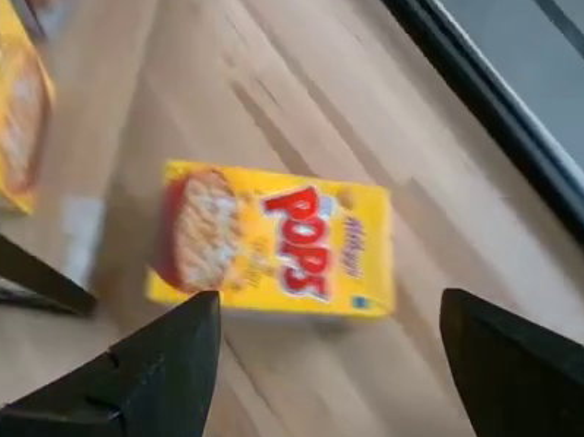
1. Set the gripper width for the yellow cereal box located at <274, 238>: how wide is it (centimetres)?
~7.0 cm.
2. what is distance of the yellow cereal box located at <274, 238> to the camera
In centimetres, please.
~24.0 cm.
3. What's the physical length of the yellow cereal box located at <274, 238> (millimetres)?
~118 mm.
